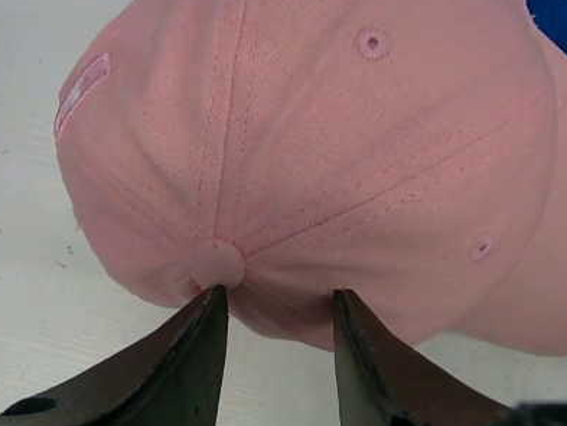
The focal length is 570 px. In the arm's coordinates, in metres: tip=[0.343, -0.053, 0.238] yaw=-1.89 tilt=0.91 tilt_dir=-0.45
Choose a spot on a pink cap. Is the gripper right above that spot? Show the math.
Pink cap: pixel (331, 103)
Where the gripper would land: (279, 294)
Gap right in the picture ≈ 0.010 m
Gap up in the picture ≈ 0.049 m
Picture right, in the arm's axes = (cos(yaw), sin(yaw)) = (cos(-1.89), sin(-1.89)) = (-0.314, -0.949)
Picture up, in the arm's axes = (-sin(yaw), cos(yaw)) = (0.949, -0.314)
Move = gap right × picture right + gap up × picture up = 0.010 × (-0.314, -0.949) + 0.049 × (0.949, -0.314) = (0.043, -0.025) m
Target = tip + move = (0.343, -0.053) + (0.043, -0.025) = (0.386, -0.078) m
Length of the move = √(0.043² + (-0.025)²) = 0.050 m
Lined up (within 0.02 m)? 0.050 ≥ 0.02, so no
